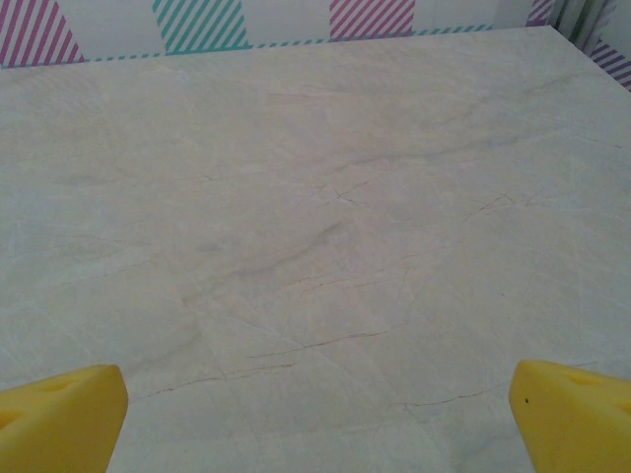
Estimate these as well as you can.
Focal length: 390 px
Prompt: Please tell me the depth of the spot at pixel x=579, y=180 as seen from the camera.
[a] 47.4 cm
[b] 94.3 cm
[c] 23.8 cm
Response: c

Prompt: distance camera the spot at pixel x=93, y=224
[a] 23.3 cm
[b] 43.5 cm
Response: a

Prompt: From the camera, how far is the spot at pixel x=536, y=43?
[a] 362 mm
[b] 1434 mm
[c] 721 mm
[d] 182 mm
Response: a

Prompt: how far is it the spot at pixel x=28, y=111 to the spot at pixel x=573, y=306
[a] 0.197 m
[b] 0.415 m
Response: b

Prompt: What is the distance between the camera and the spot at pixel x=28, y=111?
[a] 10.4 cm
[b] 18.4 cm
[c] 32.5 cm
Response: c

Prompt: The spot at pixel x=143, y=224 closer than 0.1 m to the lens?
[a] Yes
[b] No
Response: b

